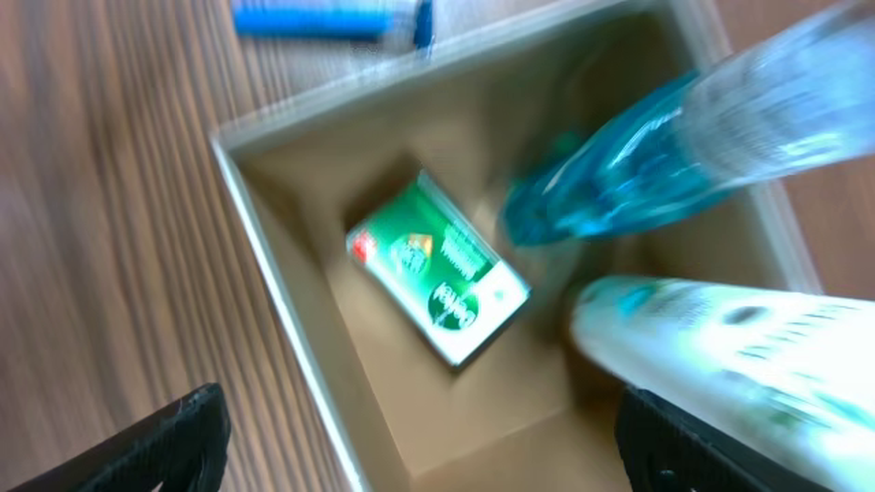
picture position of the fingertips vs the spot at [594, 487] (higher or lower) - higher
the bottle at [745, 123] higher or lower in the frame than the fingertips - higher
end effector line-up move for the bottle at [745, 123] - right 0.07m, then up 0.05m
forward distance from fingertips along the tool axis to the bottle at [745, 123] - 0.03m
